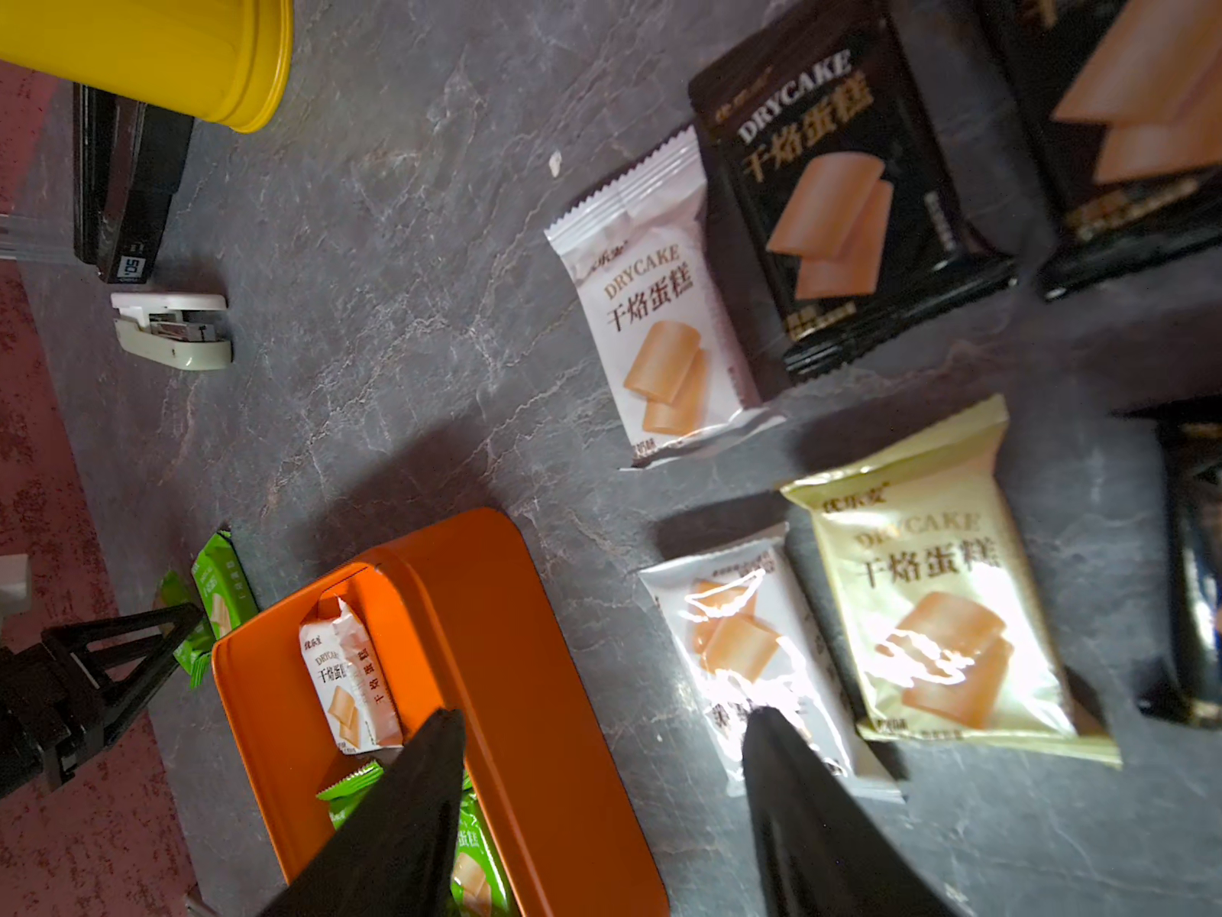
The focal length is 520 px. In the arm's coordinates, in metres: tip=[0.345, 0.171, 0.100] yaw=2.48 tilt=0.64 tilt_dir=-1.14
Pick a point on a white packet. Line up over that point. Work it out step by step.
White packet: at (731, 600)
Spot straight below the gripper: (738, 587)
Offset right in the picture: about -0.002 m
Offset up in the picture: about -0.004 m
Picture right, in the arm's axes = (cos(yaw), sin(yaw)) = (cos(2.48), sin(2.48)) = (-0.789, 0.614)
Picture up, in the arm's axes = (-sin(yaw), cos(yaw)) = (-0.614, -0.789)
Move = offset right * picture right + offset up * picture up = -0.002 * (-0.789, 0.614) + (-0.004) * (-0.614, -0.789) = (0.004, 0.002) m
New position = tip + move = (0.345, 0.171) + (0.004, 0.002) = (0.349, 0.173) m
Length of the move = sqrt(0.004^2 + 0.002^2) = 0.004 m
Lined up already (within 0.02 m)? 0.004 < 0.02, so yes
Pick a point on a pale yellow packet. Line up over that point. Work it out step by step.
Pale yellow packet: at (960, 673)
Spot straight below the gripper: (738, 587)
Offset right in the picture: about 0.057 m
Offset up in the picture: about -0.008 m
Picture right, in the arm's axes = (cos(yaw), sin(yaw)) = (cos(2.48), sin(2.48)) = (-0.789, 0.614)
Picture up, in the arm's axes = (-sin(yaw), cos(yaw)) = (-0.614, -0.789)
Move = offset right * picture right + offset up * picture up = 0.057 * (-0.789, 0.614) + (-0.008) * (-0.614, -0.789) = (-0.040, 0.041) m
New position = tip + move = (0.345, 0.171) + (-0.040, 0.041) = (0.305, 0.212) m
Length of the move = sqrt((-0.040)^2 + 0.041^2) = 0.057 m
Lined up already (within 0.02 m)? 0.057 >= 0.02, so no
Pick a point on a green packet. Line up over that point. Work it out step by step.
Green packet: at (481, 886)
Spot straight below the gripper: (738, 587)
Offset right in the picture: about -0.116 m
Offset up in the picture: about -0.172 m
Picture right, in the arm's axes = (cos(yaw), sin(yaw)) = (cos(2.48), sin(2.48)) = (-0.789, 0.614)
Picture up, in the arm's axes = (-sin(yaw), cos(yaw)) = (-0.614, -0.789)
Move = offset right * picture right + offset up * picture up = -0.116 * (-0.789, 0.614) + (-0.172) * (-0.614, -0.789) = (0.197, 0.064) m
New position = tip + move = (0.345, 0.171) + (0.197, 0.064) = (0.542, 0.235) m
Length of the move = sqrt(0.197^2 + 0.064^2) = 0.207 m
Lined up already (within 0.02 m)? 0.207 >= 0.02, so no
